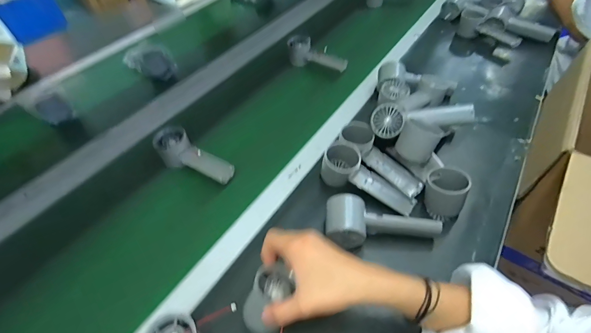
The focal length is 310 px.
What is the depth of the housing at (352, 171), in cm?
50.0
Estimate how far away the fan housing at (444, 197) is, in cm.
47.1
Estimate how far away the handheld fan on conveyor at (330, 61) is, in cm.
76.7
